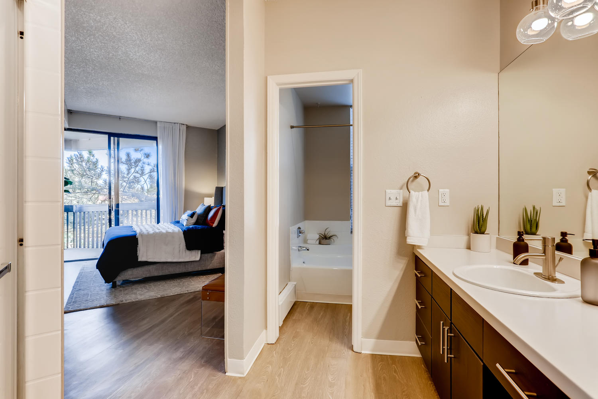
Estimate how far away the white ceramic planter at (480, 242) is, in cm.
191.3
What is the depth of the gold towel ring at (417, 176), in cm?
206.1
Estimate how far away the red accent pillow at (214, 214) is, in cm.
440.2
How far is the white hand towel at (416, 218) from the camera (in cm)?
197.3
